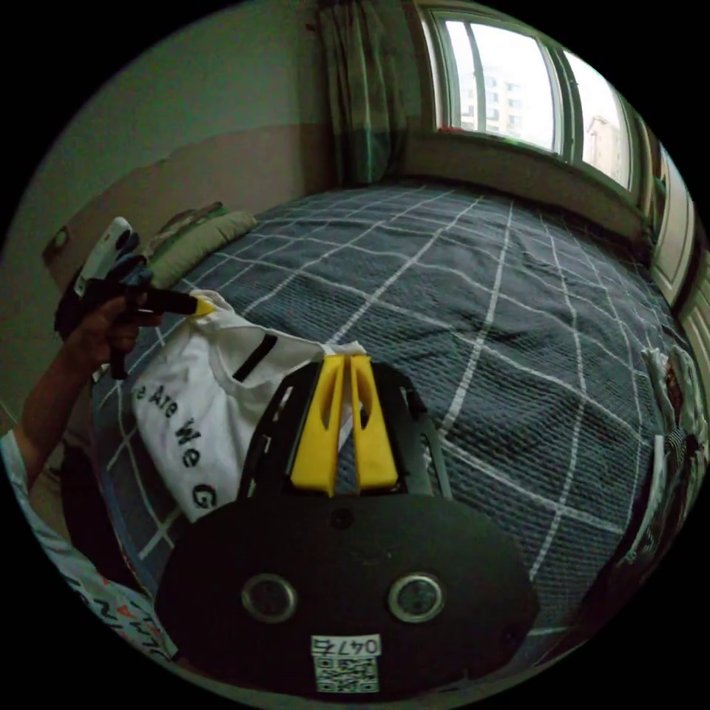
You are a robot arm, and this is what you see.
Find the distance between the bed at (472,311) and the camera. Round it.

Somewhere near 39 centimeters.

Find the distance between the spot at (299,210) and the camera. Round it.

Somewhere near 109 centimeters.

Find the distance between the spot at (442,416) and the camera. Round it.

Somewhere near 27 centimeters.

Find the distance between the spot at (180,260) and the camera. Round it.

Somewhere near 66 centimeters.

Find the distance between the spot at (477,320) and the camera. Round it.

Somewhere near 37 centimeters.

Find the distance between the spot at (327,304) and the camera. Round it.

Somewhere near 44 centimeters.

